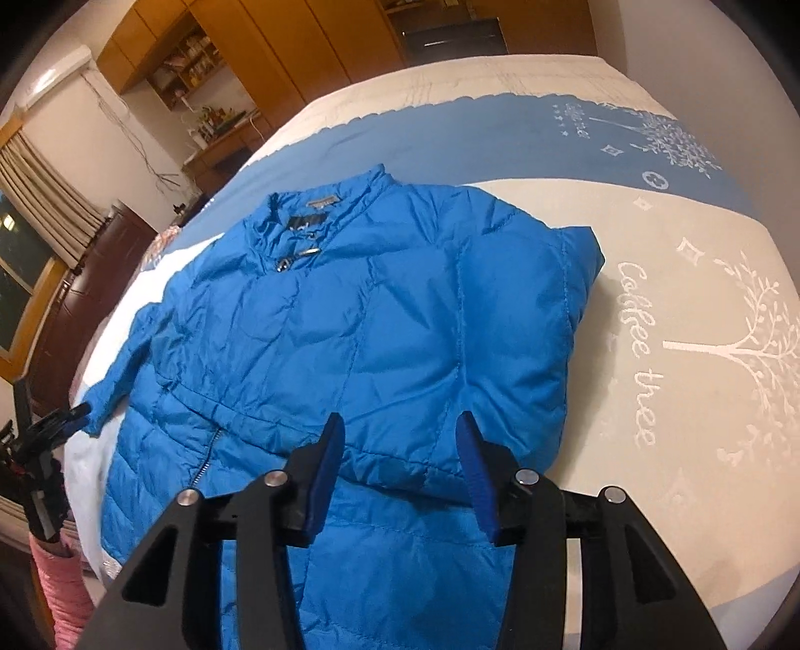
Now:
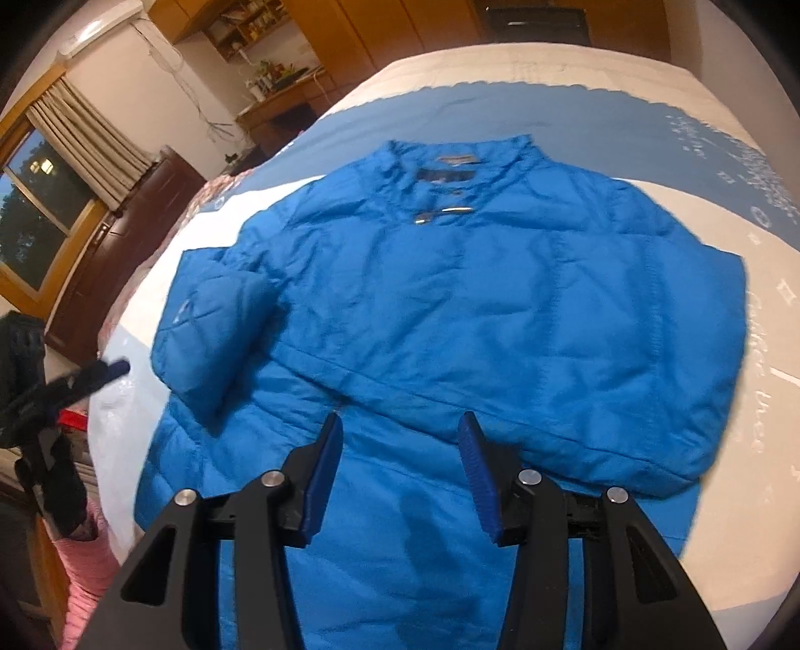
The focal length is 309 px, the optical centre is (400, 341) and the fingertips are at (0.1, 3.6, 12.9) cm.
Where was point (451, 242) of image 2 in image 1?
[292, 284]
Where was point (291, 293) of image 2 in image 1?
[189, 344]
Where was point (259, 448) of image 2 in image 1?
[168, 468]
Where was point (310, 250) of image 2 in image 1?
[202, 306]
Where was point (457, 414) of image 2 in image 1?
[274, 429]
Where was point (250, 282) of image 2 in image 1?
[158, 338]
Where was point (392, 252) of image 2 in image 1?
[251, 301]
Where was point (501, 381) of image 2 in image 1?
[307, 400]
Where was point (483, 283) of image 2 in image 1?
[309, 316]
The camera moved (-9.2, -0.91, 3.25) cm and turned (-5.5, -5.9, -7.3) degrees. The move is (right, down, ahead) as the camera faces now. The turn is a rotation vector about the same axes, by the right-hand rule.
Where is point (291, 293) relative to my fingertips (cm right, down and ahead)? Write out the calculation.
Same point in image 1: (189, 344)
Lens distortion: too large to triangulate
Depth ~ 24.1 cm
Right of the camera ~ -9.0 cm
Down from the camera ~ -4.0 cm
From the fingertips = (right, down, depth) - fingertips = (-9.0, -4.0, 24.1) - (0.1, 3.6, 12.9) = (-9.1, -7.6, 11.2) cm
Between the fingers? no
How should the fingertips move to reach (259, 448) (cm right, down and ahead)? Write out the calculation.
Same point in image 1: (168, 468)
Lens distortion: too large to triangulate
Depth ~ 19.1 cm
Right of the camera ~ -9.9 cm
Down from the camera ~ 7.5 cm
From the fingertips = (right, down, depth) - fingertips = (-9.9, 7.5, 19.1) - (0.1, 3.6, 12.9) = (-10.0, 3.9, 6.2) cm
Between the fingers? no
